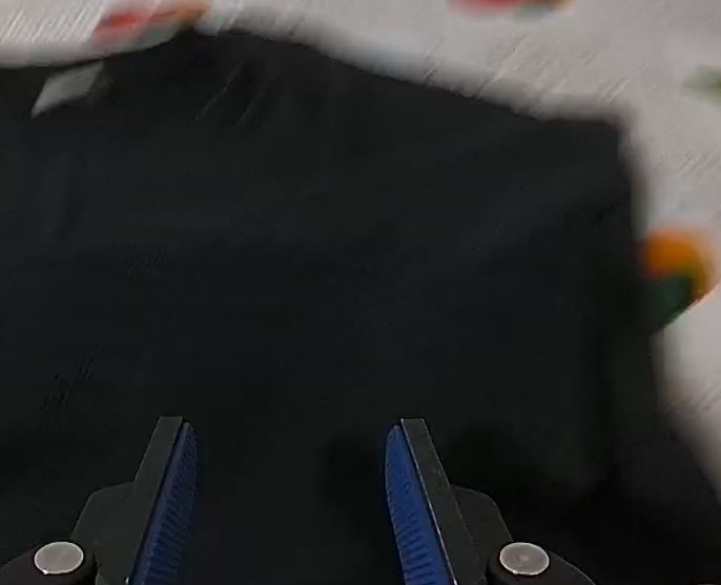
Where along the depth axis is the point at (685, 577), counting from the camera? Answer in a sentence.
The point at (685, 577) has a depth from the camera of 16 cm.

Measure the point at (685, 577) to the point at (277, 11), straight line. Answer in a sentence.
A straight line from the point at (685, 577) to the point at (277, 11) would be 37 cm long.

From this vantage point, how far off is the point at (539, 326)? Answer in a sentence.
The distance between the lens and the point at (539, 326) is 21 cm.

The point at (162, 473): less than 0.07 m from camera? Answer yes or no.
No.

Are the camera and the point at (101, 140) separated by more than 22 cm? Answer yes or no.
Yes.

